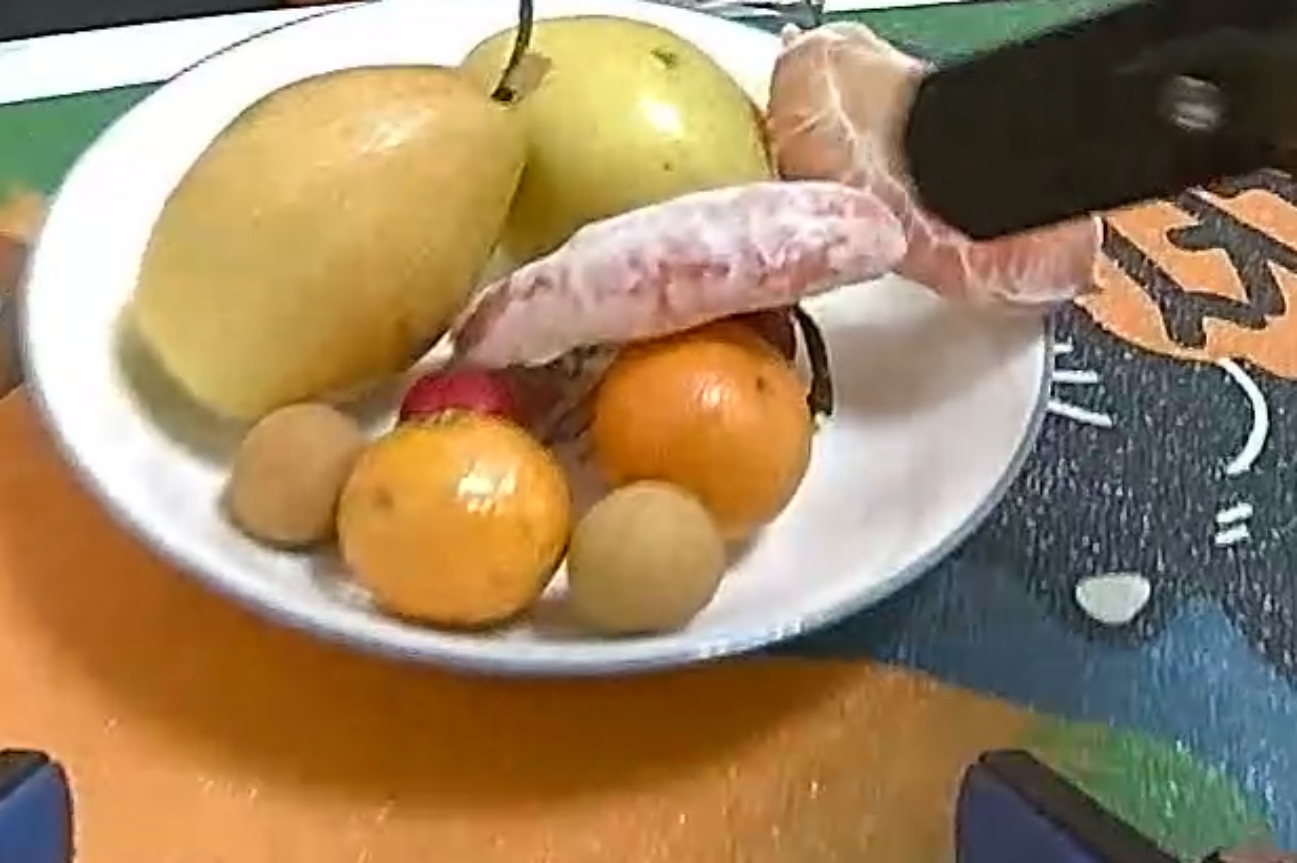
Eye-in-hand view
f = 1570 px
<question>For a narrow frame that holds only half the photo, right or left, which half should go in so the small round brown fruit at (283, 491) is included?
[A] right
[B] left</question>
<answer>B</answer>
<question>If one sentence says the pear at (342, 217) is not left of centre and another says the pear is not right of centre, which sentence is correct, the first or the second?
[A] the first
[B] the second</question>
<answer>B</answer>
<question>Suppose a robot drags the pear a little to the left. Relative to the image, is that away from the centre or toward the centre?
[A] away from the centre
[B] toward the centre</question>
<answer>A</answer>
